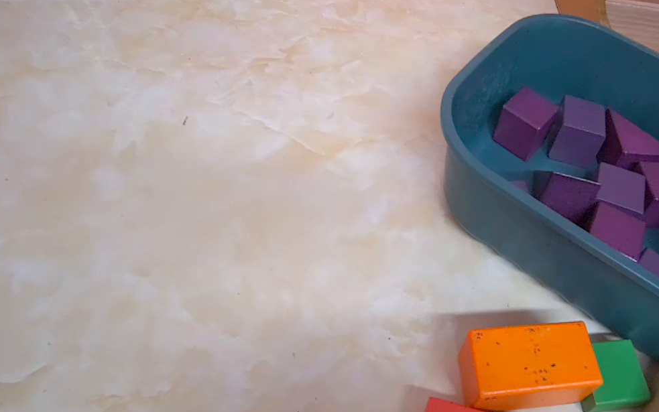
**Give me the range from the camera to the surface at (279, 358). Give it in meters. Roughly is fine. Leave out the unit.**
0.23

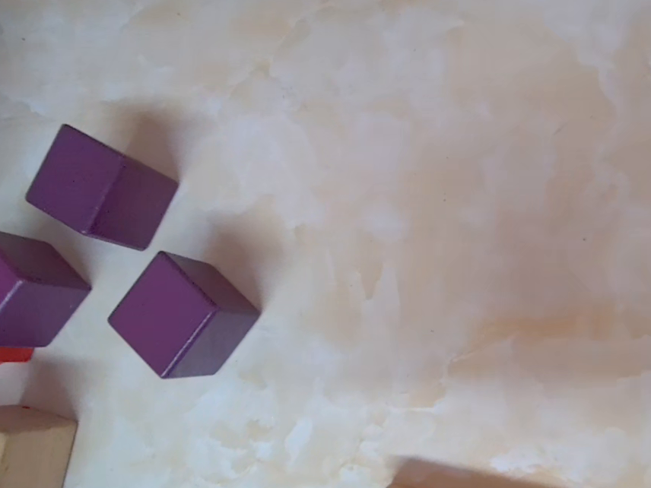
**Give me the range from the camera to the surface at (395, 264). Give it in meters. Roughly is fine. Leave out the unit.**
0.19

